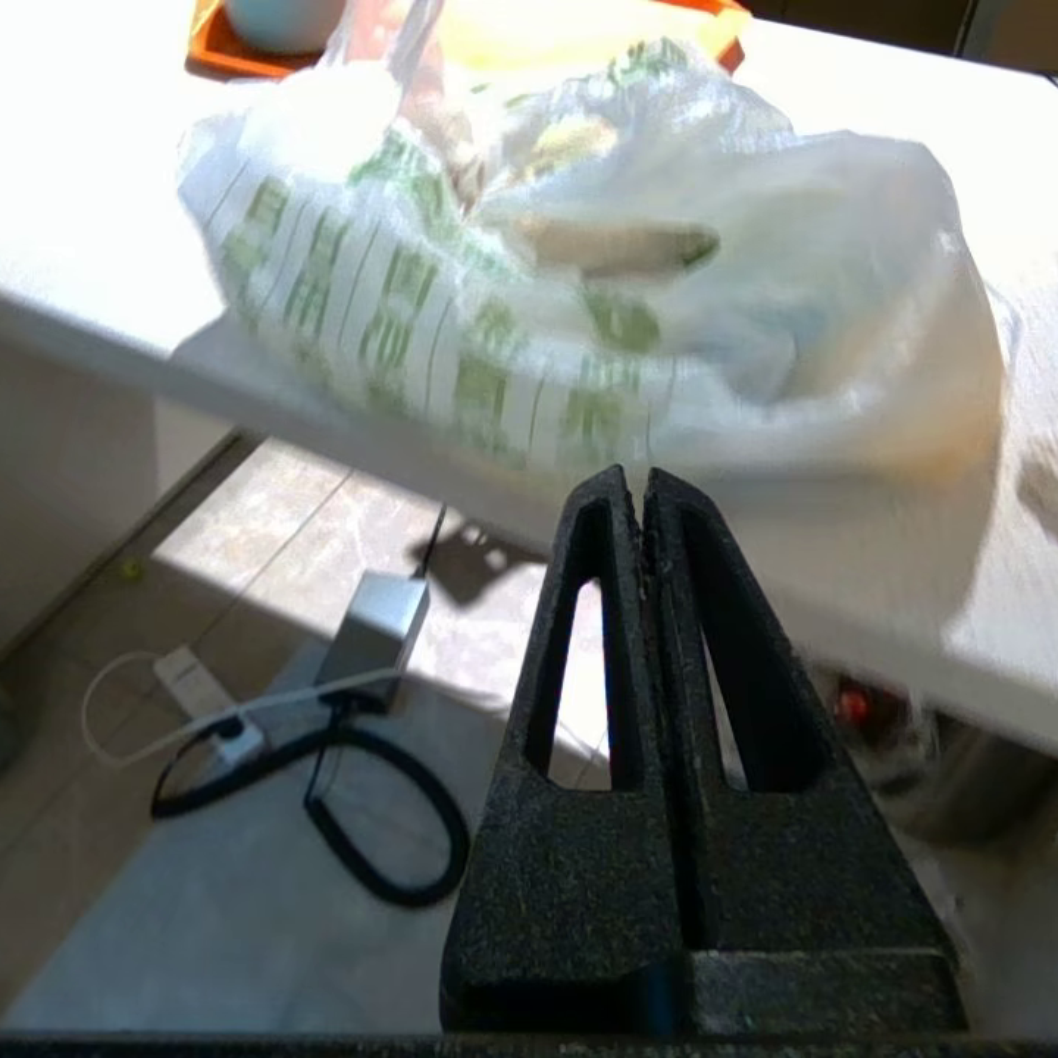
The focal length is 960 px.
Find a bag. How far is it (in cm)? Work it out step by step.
Location: (466, 254)
Edge pixels: (180, 183), (994, 326)
Apparent size = √((994 − 180)² + (326 − 183)²) = 826 px
Real size ≈ 35.7 cm
Depth = focal length × real size ÷ apparent size = 960 × 35.7 ÷ 826 = 41.5 cm
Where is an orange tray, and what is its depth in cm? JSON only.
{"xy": [224, 56], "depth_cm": 73.3}
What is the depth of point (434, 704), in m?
1.295
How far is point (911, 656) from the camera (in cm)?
40.9
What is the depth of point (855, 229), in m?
0.385
